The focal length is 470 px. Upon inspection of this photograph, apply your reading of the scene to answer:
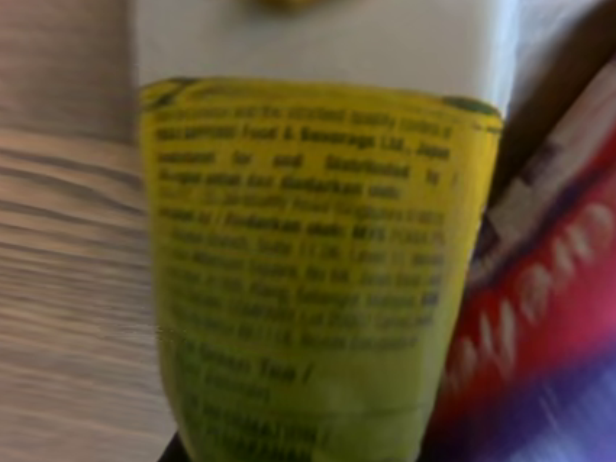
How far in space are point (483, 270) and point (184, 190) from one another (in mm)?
66

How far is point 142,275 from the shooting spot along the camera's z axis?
13.1 cm

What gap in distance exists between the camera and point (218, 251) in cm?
6.0

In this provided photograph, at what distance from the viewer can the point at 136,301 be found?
0.444 ft

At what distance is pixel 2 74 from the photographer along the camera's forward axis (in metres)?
0.11

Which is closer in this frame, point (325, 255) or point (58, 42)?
point (325, 255)

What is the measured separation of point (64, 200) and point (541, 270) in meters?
0.12

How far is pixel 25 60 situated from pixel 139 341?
3.29 inches

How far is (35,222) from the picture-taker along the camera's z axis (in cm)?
12.8

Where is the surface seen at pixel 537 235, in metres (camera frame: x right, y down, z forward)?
(0.043, 0.001, 0.091)

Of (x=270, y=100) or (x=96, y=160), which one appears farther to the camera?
(x=96, y=160)

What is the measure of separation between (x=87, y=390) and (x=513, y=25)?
159 mm

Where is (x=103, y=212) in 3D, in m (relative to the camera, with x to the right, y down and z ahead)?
(-0.055, -0.005, 0.124)

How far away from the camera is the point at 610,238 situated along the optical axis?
0.08 metres

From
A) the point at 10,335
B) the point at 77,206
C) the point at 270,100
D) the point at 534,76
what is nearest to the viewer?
the point at 270,100

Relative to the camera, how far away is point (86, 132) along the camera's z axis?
0.12 m

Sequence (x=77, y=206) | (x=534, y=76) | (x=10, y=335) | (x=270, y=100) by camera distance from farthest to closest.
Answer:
(x=10, y=335) → (x=77, y=206) → (x=534, y=76) → (x=270, y=100)

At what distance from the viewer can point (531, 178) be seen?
0.327 feet

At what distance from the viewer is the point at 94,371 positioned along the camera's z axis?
0.15 meters

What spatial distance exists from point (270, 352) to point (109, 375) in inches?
4.41

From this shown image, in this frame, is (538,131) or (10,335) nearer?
(538,131)

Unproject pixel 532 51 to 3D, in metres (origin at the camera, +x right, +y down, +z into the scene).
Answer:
(0.046, -0.037, 0.099)

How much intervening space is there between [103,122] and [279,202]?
3.04 inches
